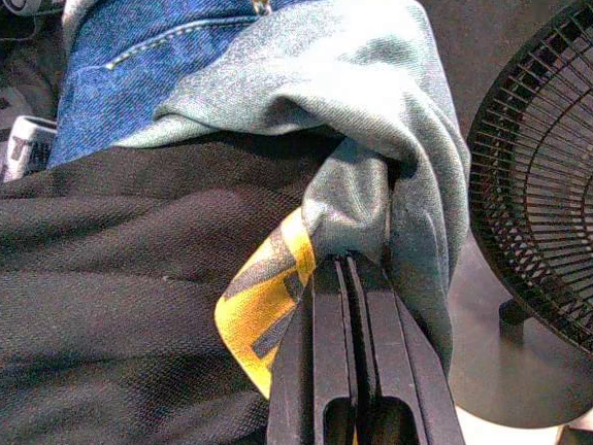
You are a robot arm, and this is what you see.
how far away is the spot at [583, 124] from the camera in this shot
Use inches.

Approximately 11.1 in.

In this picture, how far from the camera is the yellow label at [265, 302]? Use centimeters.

I'd estimate 10.4 cm.

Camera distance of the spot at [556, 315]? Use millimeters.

Maybe 363 mm.

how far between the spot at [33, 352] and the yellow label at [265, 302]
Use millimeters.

roughly 54 mm

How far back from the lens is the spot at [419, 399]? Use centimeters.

Maybe 6.7 cm.

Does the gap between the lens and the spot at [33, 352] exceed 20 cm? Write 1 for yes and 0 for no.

0

